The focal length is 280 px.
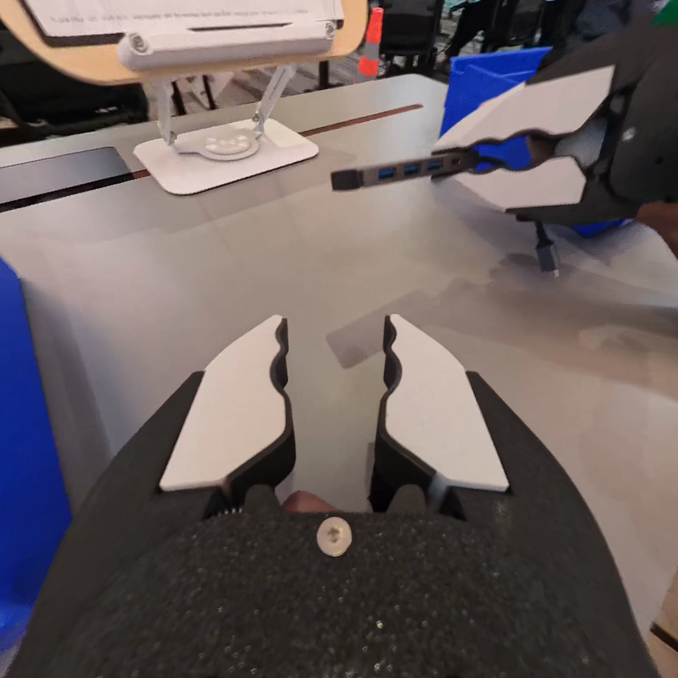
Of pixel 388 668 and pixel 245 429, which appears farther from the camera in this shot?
pixel 245 429

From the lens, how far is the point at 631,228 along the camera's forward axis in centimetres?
34.9

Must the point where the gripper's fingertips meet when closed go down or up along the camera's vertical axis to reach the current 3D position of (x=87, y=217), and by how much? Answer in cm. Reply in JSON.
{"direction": "up", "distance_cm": 12.4}

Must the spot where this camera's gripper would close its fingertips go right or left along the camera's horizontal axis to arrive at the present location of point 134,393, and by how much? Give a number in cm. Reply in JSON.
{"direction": "left", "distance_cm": 14.3}

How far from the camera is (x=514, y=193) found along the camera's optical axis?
7.35 inches

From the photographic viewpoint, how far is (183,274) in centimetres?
27.0

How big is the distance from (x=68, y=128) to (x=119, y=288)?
5.042ft

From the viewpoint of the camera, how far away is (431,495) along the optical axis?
6.5 centimetres

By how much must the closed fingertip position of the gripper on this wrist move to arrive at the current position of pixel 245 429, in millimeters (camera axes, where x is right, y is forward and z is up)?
(-23, -71, -33)

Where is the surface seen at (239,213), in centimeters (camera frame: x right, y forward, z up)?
(-11.5, 33.1, 14.6)

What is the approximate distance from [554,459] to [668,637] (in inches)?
11.60

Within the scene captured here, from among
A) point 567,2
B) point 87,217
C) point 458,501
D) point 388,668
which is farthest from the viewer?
point 567,2

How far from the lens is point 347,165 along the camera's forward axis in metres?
0.410

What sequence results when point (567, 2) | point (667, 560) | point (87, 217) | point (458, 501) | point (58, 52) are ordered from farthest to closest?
point (567, 2) > point (87, 217) > point (58, 52) > point (667, 560) > point (458, 501)

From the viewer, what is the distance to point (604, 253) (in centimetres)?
31.9

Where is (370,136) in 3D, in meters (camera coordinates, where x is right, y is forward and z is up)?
(0.053, 0.471, 0.336)

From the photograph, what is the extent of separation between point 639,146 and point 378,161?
32.4cm

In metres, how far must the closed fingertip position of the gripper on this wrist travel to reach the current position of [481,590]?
0.113

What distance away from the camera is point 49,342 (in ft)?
0.724

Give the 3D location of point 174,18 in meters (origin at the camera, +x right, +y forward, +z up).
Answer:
(-0.142, 0.245, 0.277)

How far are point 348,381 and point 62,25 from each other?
344 millimetres

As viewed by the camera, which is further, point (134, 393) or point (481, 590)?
point (134, 393)

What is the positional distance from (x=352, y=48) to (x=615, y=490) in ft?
1.610

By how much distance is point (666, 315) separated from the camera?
0.878 ft

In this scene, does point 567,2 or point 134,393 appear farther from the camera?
point 567,2

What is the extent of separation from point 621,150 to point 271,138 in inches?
17.12

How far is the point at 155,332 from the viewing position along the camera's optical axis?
0.759 feet
